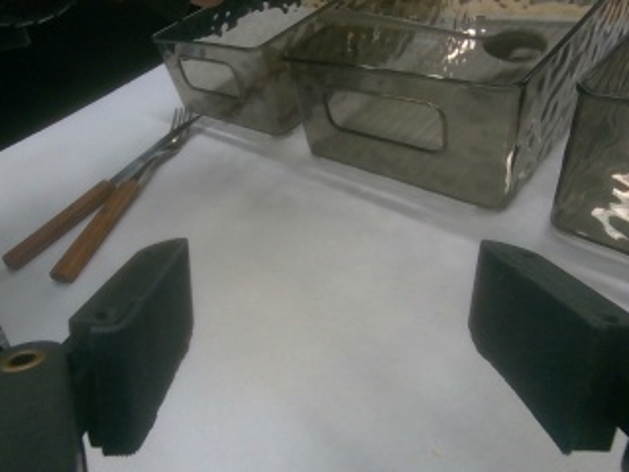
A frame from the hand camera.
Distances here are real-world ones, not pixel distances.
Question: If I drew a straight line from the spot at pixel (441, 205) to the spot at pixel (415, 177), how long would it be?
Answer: 2.4cm

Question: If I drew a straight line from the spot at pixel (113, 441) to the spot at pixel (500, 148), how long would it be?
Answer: 21.3cm

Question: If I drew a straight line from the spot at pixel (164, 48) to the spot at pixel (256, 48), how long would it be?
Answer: 13.1cm

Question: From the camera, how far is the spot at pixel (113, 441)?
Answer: 6.8cm

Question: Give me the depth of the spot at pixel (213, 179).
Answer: 33.3cm

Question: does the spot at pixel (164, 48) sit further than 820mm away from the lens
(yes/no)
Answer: No

